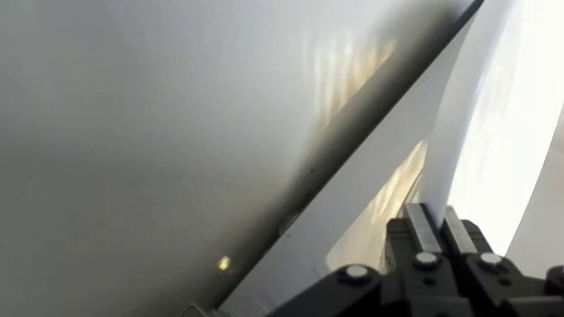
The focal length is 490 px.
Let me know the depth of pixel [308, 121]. Roughly 256 mm.
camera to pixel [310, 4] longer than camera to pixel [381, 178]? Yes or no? No.
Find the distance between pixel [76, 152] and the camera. Roughly 165 mm.
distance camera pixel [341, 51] Roughly 243 mm.
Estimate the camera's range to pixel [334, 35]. Roughly 232 mm.
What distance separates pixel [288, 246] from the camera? Roughly 263 mm.
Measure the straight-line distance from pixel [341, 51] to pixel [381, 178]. Roughly 74 mm.
